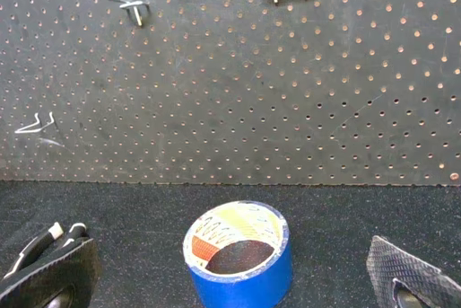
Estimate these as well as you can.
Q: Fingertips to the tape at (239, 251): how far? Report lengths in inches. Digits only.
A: 8.3
